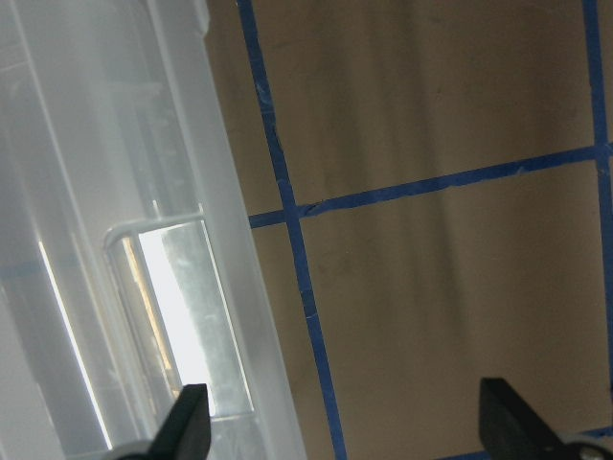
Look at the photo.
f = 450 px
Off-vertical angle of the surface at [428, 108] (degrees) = 90
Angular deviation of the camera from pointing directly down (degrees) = 12
